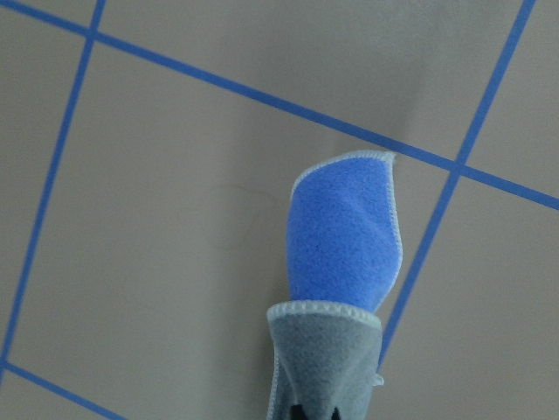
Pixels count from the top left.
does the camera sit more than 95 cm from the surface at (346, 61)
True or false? false
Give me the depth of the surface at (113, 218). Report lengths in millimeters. Its depth is about 445 mm.
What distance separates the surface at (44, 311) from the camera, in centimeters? Somewhere near 47.0 cm.
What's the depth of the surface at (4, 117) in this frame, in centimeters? 45.5 cm.
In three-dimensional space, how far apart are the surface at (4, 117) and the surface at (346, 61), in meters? They're about 0.383 m apart.
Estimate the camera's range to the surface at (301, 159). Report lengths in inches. I'd say 16.0 in.
